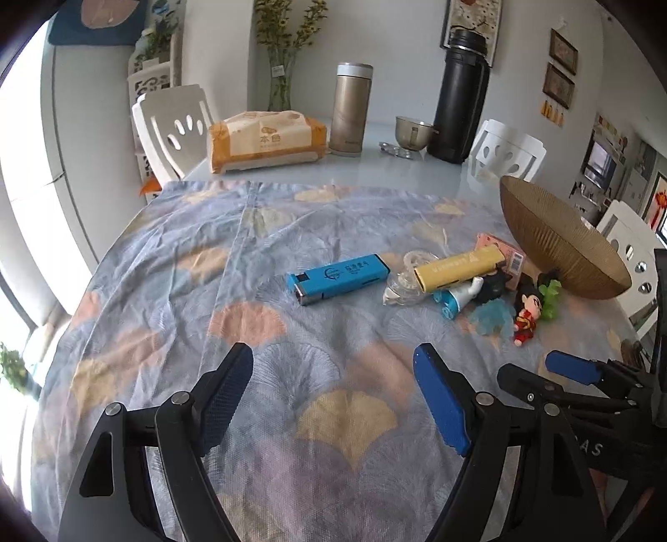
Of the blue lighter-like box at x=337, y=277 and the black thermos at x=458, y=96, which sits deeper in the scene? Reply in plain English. The black thermos, it's more distant.
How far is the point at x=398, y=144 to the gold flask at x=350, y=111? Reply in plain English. roughly 265 mm
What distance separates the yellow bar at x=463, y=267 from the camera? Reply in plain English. 180 mm or so.
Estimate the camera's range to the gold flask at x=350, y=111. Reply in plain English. Looks like 410 mm.
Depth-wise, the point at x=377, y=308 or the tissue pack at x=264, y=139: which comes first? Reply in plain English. Looks like the point at x=377, y=308.
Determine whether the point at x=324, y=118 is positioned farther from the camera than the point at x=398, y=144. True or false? True
